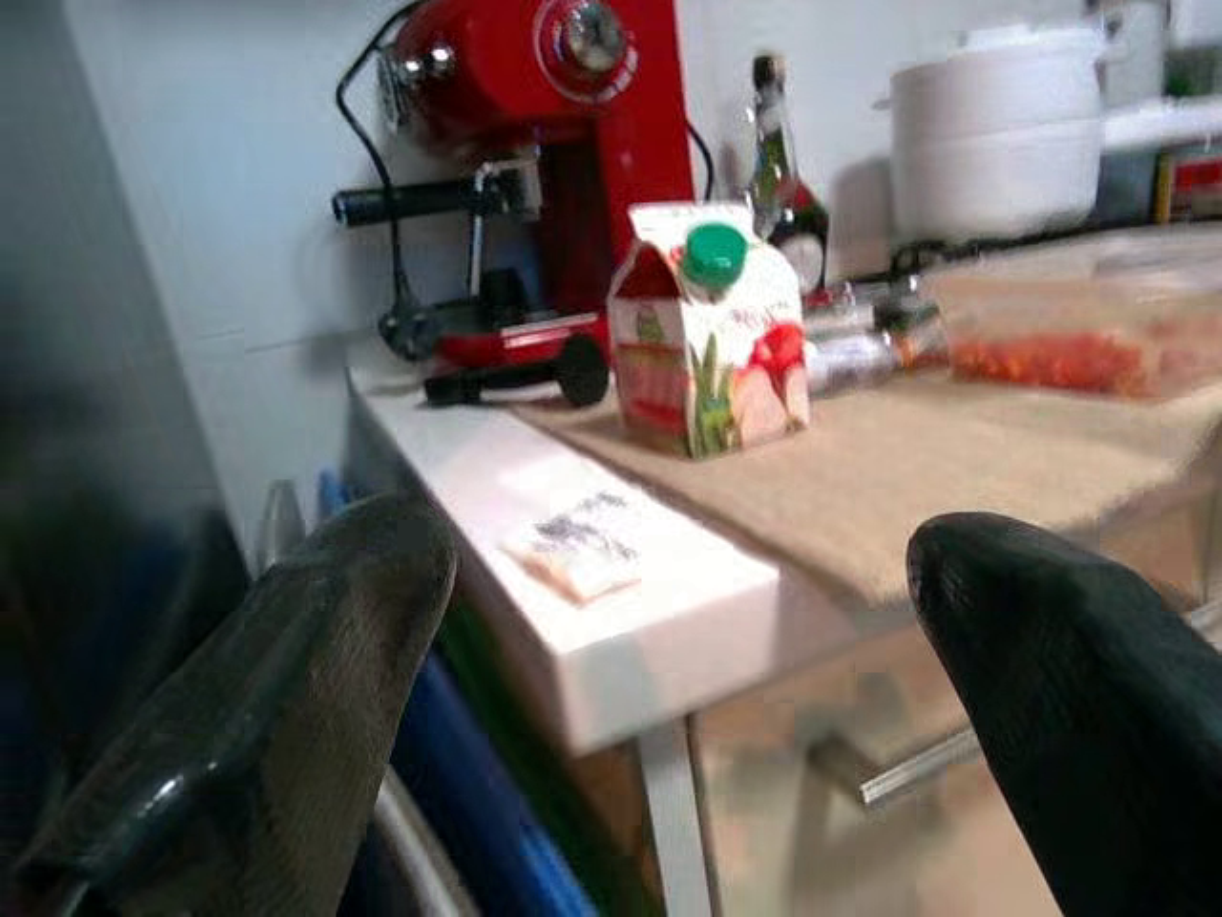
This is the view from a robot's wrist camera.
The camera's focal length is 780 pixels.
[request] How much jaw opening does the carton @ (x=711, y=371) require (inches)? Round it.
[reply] 3 inches
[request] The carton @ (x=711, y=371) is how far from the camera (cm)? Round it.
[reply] 33 centimeters
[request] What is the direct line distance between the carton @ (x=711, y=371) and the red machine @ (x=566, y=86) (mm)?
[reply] 307 millimeters
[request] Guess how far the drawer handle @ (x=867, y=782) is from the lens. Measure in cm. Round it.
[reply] 29 centimeters
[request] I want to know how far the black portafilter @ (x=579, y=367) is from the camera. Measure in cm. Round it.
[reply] 47 centimeters
